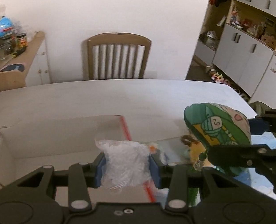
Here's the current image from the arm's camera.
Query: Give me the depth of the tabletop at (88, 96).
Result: roughly 53.7 centimeters
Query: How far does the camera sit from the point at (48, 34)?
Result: roughly 93.0 centimeters
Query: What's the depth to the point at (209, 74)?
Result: roughly 248.8 centimeters
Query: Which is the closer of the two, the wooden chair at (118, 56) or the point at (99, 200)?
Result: the point at (99, 200)
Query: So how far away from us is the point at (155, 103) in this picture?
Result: roughly 56.5 centimeters
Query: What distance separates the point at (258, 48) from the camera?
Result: roughly 167.4 centimeters
